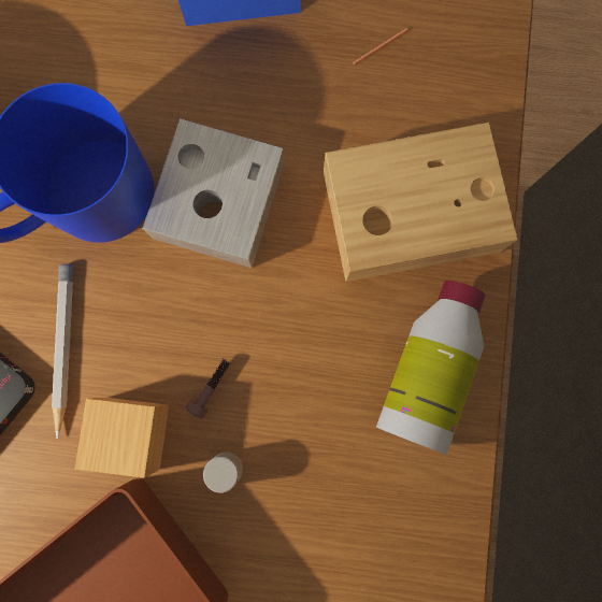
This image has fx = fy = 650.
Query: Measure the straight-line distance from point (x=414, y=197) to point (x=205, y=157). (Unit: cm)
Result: 15 cm
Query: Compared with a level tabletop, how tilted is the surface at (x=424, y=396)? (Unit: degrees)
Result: 14°
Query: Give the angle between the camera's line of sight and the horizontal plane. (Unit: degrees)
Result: 82°
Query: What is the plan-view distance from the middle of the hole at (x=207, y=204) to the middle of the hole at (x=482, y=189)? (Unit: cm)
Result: 19 cm
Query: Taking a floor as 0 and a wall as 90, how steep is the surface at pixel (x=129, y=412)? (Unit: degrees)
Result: 0°
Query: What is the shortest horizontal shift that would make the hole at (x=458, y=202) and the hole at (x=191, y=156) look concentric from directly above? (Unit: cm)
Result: 19 cm
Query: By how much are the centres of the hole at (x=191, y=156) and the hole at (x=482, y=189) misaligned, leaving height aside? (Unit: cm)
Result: 20 cm
